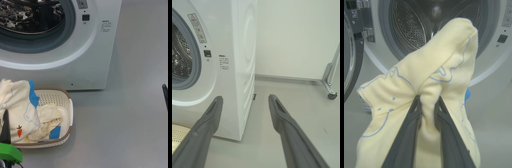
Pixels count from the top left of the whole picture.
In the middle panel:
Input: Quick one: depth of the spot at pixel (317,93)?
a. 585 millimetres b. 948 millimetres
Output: b. 948 millimetres
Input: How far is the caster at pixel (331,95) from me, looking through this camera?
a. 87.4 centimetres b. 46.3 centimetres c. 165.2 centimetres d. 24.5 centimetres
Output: a. 87.4 centimetres
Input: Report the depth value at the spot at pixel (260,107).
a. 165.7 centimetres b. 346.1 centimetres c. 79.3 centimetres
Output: c. 79.3 centimetres
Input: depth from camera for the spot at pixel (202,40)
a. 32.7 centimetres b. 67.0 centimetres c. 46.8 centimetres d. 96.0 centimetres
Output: a. 32.7 centimetres
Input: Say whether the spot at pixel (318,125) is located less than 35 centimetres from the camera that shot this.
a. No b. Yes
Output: a. No
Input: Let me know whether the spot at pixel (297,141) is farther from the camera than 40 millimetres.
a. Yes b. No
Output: a. Yes
